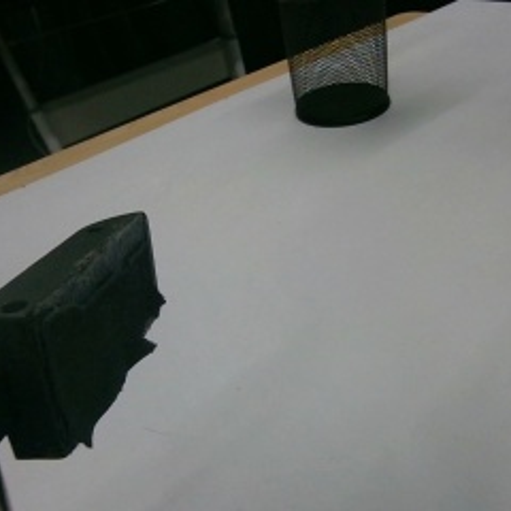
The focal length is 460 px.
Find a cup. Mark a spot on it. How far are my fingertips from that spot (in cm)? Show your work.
Where the fingertips would meet: at (344, 235), depth ≈ 10.8 cm
Cup: at (335, 28), depth ≈ 33.3 cm
Forward = object depth - fingertip depth = 33.3 - 10.8 = 22.5 cm
Right of the fingertips ≈ 0.4 cm
Down from the fingertips ≈ -16.0 cm
Straight-line distance = √(forward² + right² + down²) = √(22.5² + 0.4² + (-16.0)²) = 27.6 cm
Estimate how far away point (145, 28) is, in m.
1.644
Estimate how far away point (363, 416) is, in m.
0.174
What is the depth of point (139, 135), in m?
0.446
